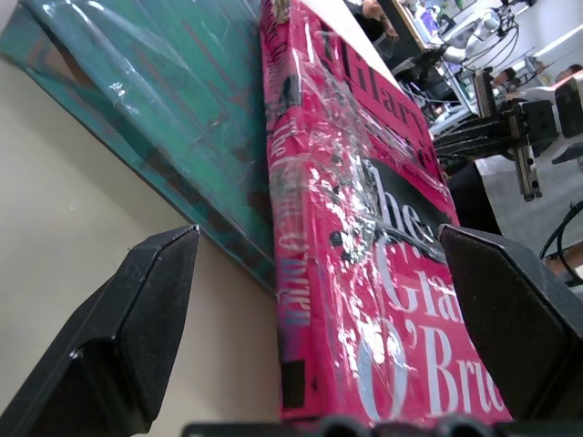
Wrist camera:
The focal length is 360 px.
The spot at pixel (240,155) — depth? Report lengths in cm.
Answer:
17.5
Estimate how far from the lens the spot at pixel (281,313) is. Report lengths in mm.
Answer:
132
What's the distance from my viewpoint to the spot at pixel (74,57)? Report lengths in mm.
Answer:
131
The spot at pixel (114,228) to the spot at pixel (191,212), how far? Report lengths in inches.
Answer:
1.2
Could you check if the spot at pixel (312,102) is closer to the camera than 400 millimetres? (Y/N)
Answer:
Y
